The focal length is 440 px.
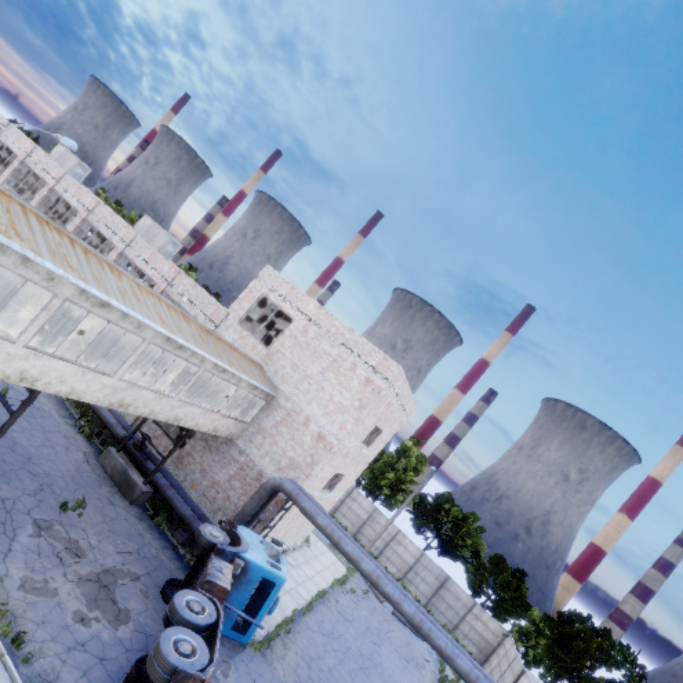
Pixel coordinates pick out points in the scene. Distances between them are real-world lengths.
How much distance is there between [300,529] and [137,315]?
1896 centimetres

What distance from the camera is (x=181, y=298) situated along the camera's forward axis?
25202mm

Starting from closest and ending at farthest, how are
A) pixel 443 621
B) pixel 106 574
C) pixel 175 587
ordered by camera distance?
pixel 106 574
pixel 175 587
pixel 443 621

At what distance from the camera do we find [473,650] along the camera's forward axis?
1464 inches

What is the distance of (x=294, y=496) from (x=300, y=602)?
332 inches

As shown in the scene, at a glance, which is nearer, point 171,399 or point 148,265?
point 171,399

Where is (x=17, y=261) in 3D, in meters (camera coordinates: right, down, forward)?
(-6.67, -1.61, 8.85)

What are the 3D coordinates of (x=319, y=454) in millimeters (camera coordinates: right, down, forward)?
(-1072, 5413, 20492)

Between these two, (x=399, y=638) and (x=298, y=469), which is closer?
(x=298, y=469)

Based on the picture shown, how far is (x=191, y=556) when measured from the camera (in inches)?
696

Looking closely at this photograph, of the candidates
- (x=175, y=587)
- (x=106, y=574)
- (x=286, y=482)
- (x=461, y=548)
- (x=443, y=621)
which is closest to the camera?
(x=106, y=574)

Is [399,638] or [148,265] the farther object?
[399,638]

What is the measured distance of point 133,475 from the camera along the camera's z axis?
745 inches

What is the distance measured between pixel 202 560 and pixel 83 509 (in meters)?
4.91

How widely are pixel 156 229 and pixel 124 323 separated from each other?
2396 cm

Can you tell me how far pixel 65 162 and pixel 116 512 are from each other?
34.0 meters

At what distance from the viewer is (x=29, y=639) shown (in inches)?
393

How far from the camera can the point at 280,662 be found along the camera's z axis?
54.4ft

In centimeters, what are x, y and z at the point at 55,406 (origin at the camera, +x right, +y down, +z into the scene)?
(-1417, 327, 2098)

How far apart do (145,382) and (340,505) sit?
3064 centimetres

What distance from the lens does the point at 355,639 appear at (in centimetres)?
2329

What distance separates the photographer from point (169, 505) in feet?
66.7

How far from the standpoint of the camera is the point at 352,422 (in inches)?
813
